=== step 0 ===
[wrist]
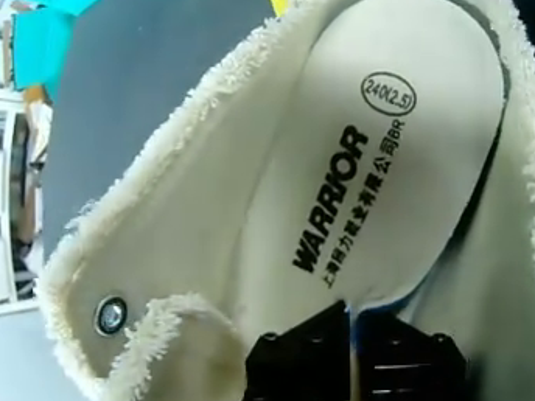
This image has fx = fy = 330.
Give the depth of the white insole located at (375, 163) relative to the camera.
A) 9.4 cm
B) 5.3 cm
A)
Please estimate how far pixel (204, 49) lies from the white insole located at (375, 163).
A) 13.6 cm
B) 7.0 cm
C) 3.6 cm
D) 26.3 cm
A)
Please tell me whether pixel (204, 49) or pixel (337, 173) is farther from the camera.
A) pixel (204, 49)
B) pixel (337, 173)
A)
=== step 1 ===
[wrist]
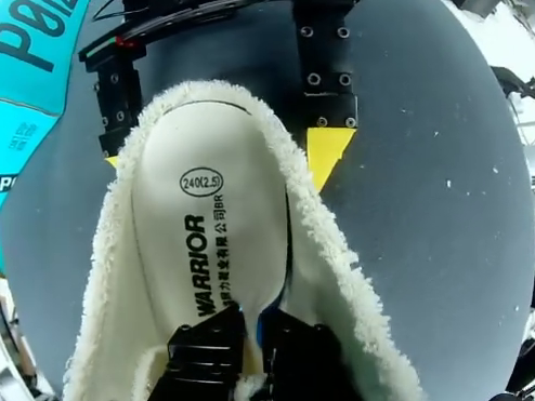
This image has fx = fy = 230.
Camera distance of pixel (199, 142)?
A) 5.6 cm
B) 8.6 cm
B)
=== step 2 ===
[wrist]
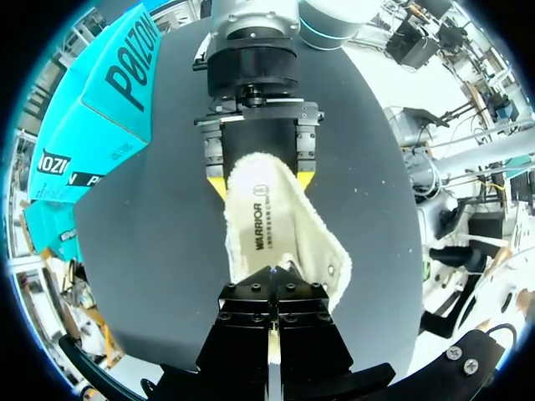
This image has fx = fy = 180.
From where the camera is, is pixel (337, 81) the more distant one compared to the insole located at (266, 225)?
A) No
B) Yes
B)
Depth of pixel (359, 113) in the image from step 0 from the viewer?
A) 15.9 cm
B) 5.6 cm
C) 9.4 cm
C)
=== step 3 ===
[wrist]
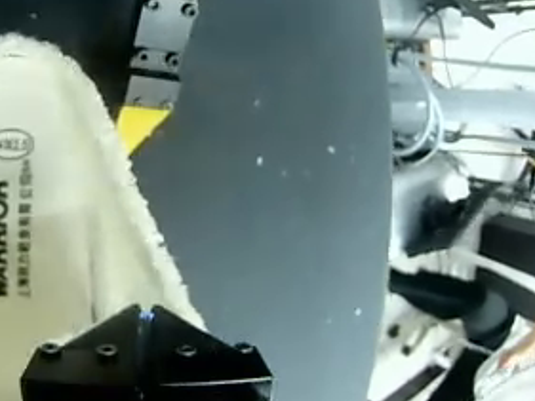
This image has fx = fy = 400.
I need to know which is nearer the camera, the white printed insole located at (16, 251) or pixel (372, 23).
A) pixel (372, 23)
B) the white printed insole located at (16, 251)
B)
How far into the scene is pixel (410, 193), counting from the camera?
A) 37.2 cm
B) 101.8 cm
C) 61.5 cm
B)
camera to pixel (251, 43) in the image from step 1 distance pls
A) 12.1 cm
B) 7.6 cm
A)
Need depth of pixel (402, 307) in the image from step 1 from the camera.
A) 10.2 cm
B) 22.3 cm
A)
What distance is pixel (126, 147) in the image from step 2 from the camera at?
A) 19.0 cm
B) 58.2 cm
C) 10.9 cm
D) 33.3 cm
A)
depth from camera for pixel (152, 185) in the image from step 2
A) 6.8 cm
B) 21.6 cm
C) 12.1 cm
B)
